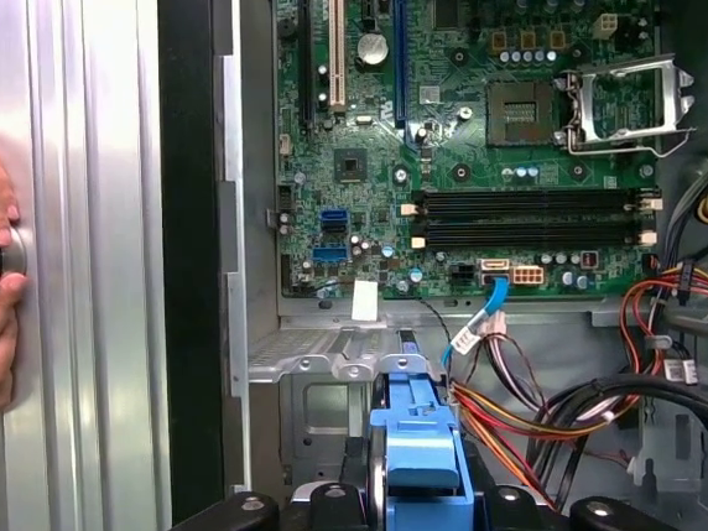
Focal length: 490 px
Question: What distance is there between the motherboard at (x=469, y=131) and the disk at (x=422, y=447)?
Answer: about 0.250 m

Question: Quick one: depth of the disk at (x=422, y=447)?
Answer: about 0.115 m

Question: distance from the surface at (x=220, y=144) to the surface at (x=665, y=358)?
Answer: about 0.278 m

Question: Which object has the greater depth, the surface at (x=93, y=388) or the surface at (x=667, y=274)?
Answer: the surface at (x=93, y=388)

Question: In three-dimensional space, how far apart are the surface at (x=371, y=272) and the surface at (x=93, y=388)?
Answer: about 0.220 m

